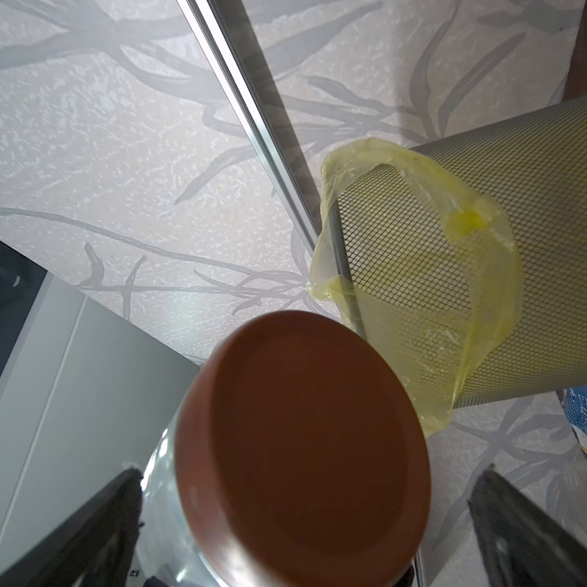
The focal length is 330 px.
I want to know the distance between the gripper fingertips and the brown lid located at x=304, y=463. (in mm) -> About 10 mm.
